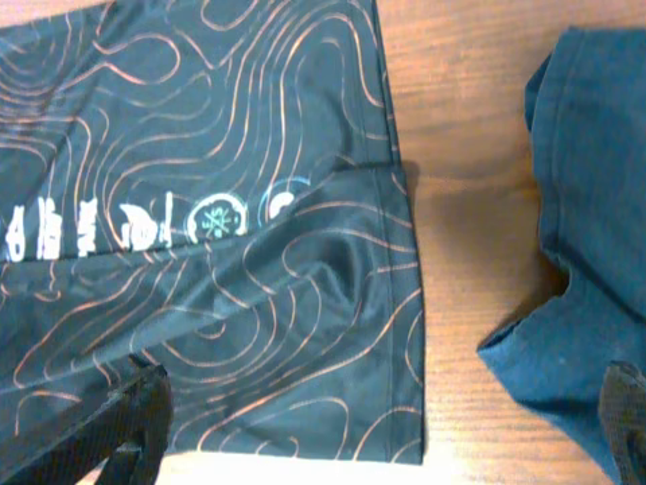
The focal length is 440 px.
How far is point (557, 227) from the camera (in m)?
0.26
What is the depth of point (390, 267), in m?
0.27
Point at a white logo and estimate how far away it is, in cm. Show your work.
Location: (16, 243)
Endpoints: (15, 206), (15, 262)
Size in pixels = 262 - 206 = 56 px
Physical size ~ 4.1 cm
Distance from the camera = focal length * physical size / size in pixels = 440 * 4.1 / 56 = 32.2 cm
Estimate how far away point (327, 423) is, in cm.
25.3
